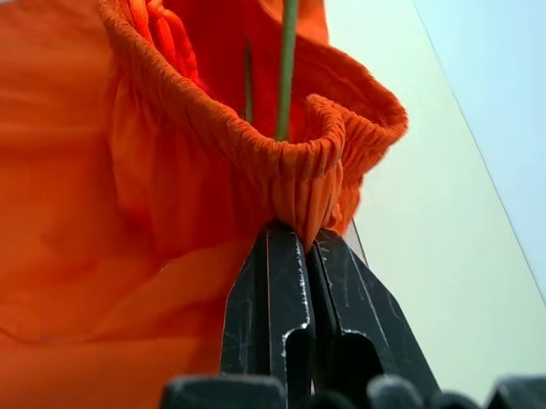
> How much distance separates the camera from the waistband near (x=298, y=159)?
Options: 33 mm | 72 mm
72 mm
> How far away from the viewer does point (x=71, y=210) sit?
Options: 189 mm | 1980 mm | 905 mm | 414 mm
189 mm
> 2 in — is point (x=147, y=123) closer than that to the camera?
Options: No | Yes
No
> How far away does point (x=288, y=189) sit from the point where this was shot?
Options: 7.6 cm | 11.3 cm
7.6 cm
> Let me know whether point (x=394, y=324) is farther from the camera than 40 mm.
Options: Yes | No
Yes
